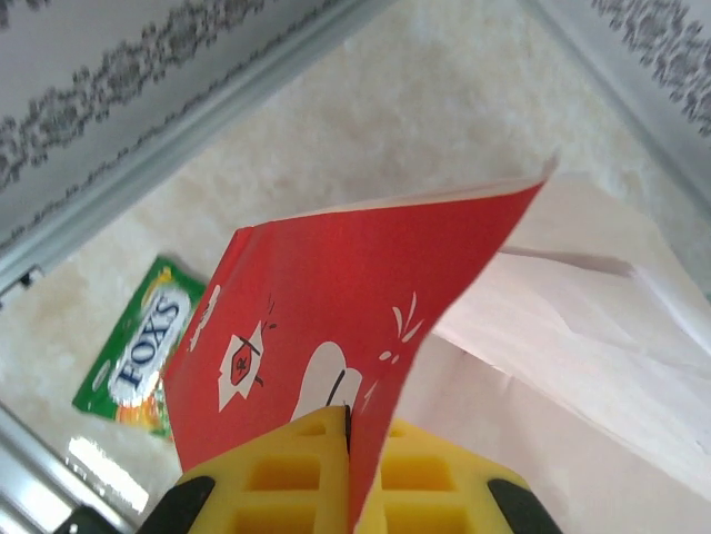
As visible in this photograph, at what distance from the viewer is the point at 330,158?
0.453 meters

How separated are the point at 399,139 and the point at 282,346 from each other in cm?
38.9

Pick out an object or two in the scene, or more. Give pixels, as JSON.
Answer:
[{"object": "paper bag", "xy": [334, 302]}]

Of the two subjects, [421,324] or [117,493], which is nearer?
[421,324]

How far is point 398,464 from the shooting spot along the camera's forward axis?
0.238 ft

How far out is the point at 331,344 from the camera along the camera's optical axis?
0.107 metres

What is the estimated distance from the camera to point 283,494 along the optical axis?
0.060m

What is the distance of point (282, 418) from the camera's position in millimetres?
120

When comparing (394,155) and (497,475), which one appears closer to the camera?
(497,475)

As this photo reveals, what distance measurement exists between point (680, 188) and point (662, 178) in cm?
3.2

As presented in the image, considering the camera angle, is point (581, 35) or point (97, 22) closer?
point (97, 22)

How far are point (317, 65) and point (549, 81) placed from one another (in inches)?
11.84

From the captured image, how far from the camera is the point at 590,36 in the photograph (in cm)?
55.5

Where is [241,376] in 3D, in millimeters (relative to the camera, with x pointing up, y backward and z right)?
(-39, -162, -40)

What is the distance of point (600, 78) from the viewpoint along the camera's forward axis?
56.9 centimetres

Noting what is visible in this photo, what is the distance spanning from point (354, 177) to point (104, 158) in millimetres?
242

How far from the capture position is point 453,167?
492 mm

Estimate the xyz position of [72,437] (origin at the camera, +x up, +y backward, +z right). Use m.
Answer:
(-0.137, -0.355, -0.226)
